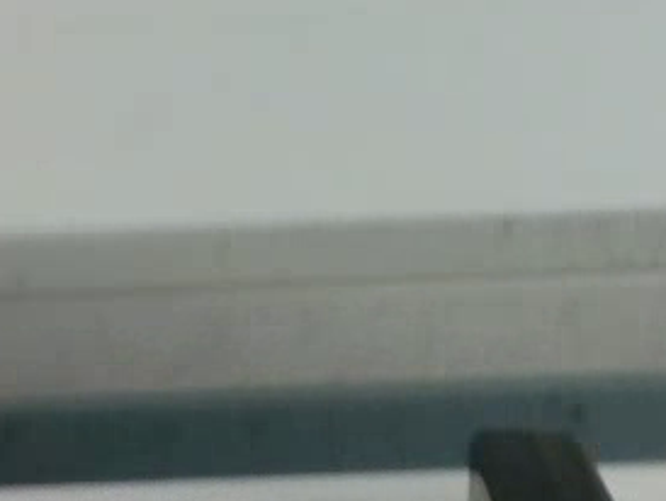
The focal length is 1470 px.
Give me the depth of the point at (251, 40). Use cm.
27.5
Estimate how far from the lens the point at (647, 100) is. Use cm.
26.2
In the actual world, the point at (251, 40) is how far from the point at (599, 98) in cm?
6.5
